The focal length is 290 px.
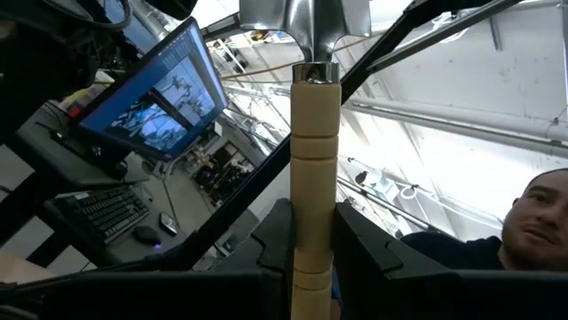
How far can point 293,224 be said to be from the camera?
0.09m

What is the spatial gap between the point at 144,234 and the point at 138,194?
27.4 cm

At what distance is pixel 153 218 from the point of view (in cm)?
112.8

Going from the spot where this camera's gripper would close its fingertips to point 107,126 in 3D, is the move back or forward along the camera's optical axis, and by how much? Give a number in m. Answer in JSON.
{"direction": "forward", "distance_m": 0.652}

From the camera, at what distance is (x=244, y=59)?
490.2 cm

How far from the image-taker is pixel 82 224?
72.6 centimetres

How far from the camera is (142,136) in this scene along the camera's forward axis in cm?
93.7

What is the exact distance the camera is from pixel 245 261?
62 mm

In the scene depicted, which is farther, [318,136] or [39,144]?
[39,144]

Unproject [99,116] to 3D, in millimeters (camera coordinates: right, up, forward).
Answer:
(-467, 115, 712)

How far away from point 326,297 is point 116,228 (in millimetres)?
906

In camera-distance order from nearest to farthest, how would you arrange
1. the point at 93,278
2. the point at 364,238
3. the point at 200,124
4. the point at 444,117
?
the point at 93,278 < the point at 364,238 < the point at 200,124 < the point at 444,117

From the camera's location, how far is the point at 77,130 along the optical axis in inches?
26.98

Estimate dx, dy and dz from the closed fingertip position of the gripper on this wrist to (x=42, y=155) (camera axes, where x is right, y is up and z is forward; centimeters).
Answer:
(-59.4, 3.8, 56.9)

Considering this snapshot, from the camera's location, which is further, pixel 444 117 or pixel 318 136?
pixel 444 117

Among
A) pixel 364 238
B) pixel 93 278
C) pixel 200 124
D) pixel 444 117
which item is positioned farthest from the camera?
pixel 444 117

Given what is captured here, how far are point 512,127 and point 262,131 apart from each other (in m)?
3.71

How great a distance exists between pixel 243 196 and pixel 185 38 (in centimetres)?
47.1

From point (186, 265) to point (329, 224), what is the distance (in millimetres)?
549

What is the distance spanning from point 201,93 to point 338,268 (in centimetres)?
104.4

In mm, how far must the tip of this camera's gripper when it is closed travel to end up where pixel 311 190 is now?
16

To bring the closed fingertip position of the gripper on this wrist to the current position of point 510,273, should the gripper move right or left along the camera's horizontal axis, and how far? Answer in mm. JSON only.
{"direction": "right", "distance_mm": 19}

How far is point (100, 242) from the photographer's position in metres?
0.74

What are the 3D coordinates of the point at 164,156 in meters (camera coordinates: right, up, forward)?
(-0.507, 0.029, 1.191)

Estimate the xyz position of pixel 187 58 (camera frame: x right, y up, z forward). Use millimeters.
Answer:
(-284, 301, 823)

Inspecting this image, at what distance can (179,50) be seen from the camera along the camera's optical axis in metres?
0.77

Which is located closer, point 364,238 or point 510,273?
point 510,273
